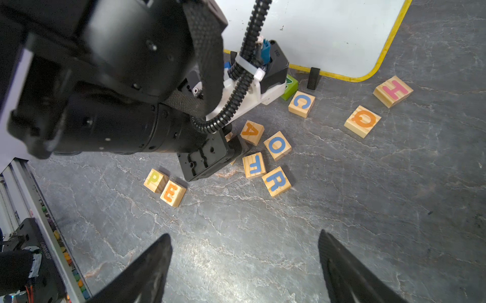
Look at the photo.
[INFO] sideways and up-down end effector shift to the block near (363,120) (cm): right 16; up 2
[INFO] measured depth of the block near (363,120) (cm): 22
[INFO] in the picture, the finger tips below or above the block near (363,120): below
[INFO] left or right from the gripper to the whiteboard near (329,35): right
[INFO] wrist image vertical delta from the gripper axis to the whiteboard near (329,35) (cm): up 11
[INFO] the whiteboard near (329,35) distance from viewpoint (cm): 22
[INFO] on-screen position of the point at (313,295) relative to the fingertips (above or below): below
